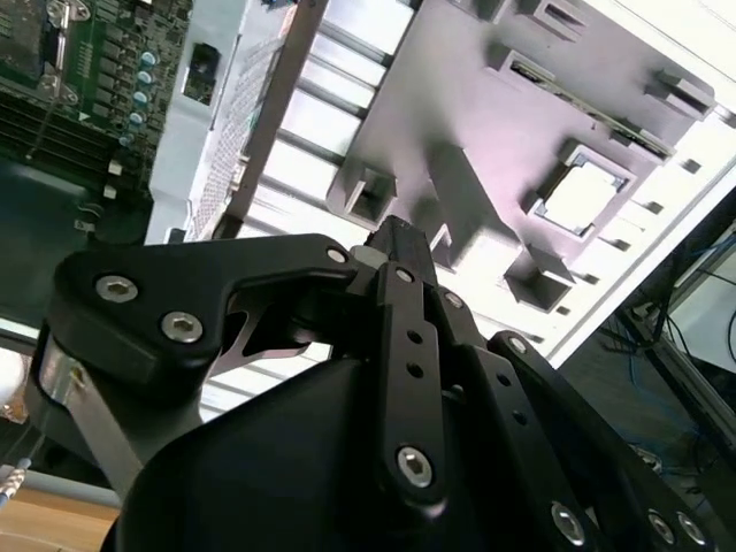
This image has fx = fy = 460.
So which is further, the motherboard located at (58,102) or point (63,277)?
The motherboard located at (58,102)
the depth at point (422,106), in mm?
324 mm
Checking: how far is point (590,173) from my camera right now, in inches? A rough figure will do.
13 in
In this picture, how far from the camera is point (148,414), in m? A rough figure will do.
0.07 m
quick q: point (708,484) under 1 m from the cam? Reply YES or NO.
NO
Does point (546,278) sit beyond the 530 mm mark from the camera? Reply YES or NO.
NO
